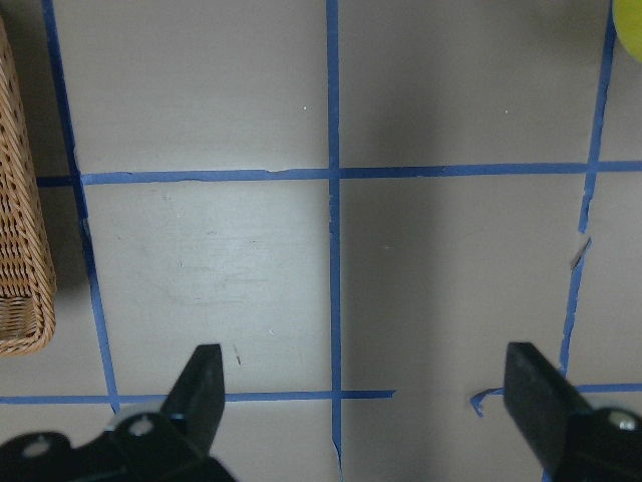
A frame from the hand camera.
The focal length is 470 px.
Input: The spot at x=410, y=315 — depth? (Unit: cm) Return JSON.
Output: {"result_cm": 46.2}
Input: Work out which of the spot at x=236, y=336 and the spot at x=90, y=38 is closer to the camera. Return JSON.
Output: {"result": "spot at x=90, y=38"}
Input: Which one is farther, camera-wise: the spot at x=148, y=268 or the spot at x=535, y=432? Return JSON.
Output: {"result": "spot at x=148, y=268"}
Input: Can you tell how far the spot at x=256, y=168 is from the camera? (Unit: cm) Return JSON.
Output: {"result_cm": 42.1}
